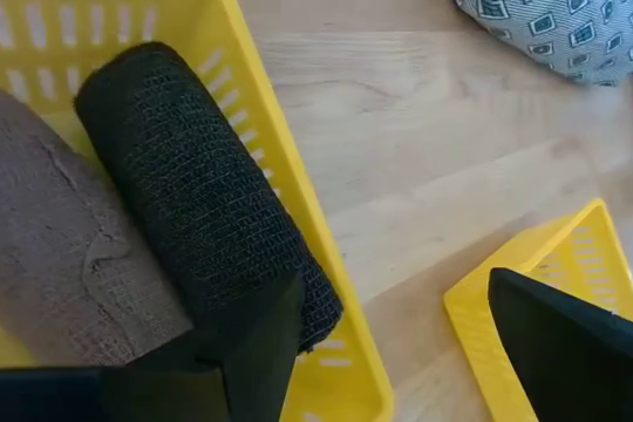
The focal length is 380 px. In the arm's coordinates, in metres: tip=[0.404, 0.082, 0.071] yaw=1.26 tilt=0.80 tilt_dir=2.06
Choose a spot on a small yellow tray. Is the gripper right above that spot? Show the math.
Small yellow tray: at (586, 267)
Spot straight below the gripper: (281, 283)
Offset right in the image ≈ 0.190 m
Offset up in the image ≈ 0.011 m
Image right, in the arm's axes = (cos(yaw), sin(yaw)) = (cos(1.26), sin(1.26)) = (0.306, 0.952)
Image up, in the arm's axes = (-sin(yaw), cos(yaw)) = (-0.952, 0.306)
Move = offset right × image right + offset up × image up = 0.190 × (0.306, 0.952) + 0.011 × (-0.952, 0.306) = (0.048, 0.184) m
New position = tip + move = (0.404, 0.082) + (0.048, 0.184) = (0.452, 0.266) m
Length of the move = √(0.048² + 0.184²) = 0.190 m
Lined up (within 0.02 m)? 0.190 ≥ 0.02, so no
